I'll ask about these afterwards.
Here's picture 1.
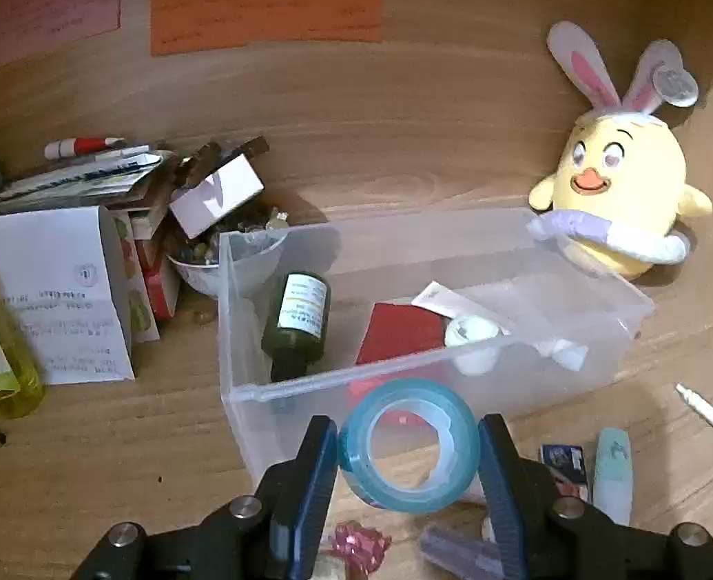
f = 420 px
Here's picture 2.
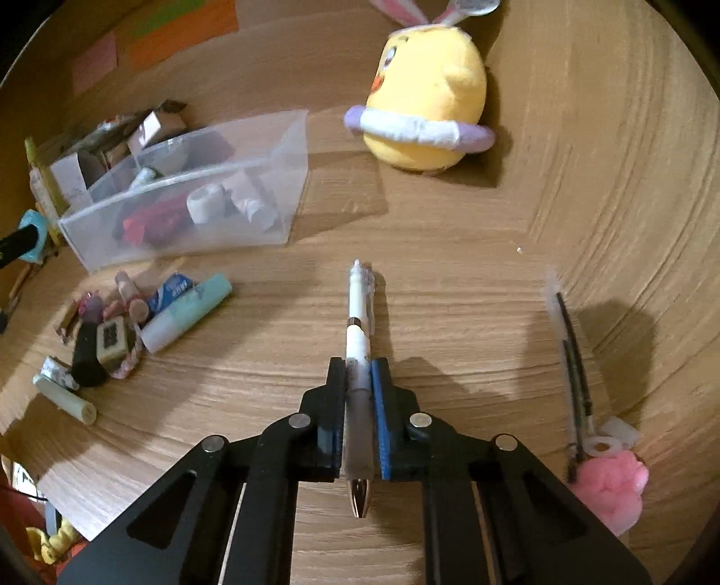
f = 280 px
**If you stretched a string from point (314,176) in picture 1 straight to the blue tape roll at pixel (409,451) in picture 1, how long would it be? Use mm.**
276 mm

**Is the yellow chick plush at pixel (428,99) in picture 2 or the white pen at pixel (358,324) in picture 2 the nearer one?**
the white pen

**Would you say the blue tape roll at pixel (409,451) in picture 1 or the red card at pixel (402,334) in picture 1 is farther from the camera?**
the red card

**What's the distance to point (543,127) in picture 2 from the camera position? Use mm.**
156 mm

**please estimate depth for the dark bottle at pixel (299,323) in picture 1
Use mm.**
259 mm

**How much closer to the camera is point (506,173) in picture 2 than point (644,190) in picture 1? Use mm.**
79 mm

